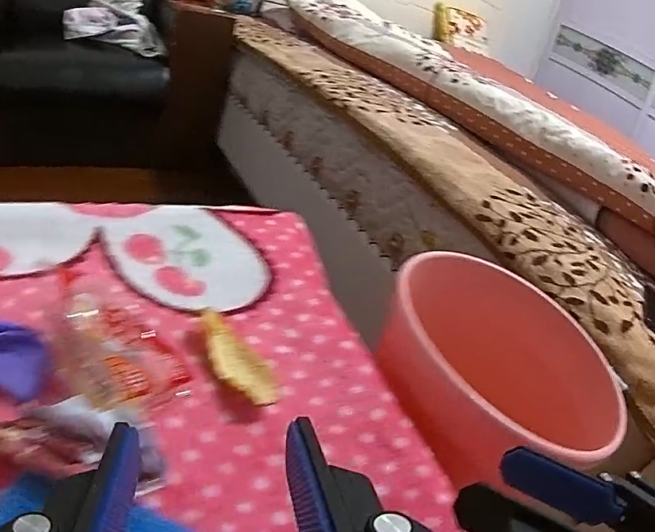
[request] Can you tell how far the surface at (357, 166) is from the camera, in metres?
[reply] 0.950 m.
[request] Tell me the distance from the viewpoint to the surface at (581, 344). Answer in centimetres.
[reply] 41.4 cm.
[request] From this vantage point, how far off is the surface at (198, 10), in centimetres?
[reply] 126.3 cm.
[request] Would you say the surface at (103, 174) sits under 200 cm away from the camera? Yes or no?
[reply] Yes.
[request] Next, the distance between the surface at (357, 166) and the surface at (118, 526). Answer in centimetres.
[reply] 90.9 cm.
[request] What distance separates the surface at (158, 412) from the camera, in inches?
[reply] 9.2 in.
